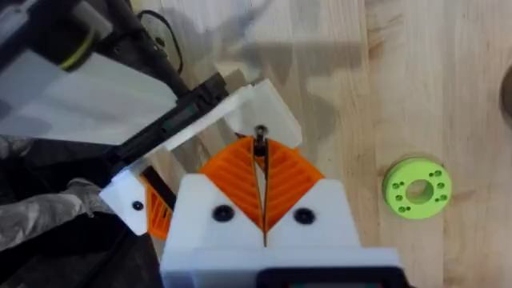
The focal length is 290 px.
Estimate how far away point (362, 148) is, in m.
0.408
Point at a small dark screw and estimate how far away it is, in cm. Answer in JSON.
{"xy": [222, 214], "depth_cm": 12.2}
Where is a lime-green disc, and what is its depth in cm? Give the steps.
Pixel: (418, 207)
Edges: (382, 188), (451, 188)
Apparent size = 451 - 382 = 69 px
Actual size ~ 9.0 cm
Depth = focal length * actual size / apparent size = 290 * 9.0 / 69 = 37.8 cm
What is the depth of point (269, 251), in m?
0.106
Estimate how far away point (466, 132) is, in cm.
39.6
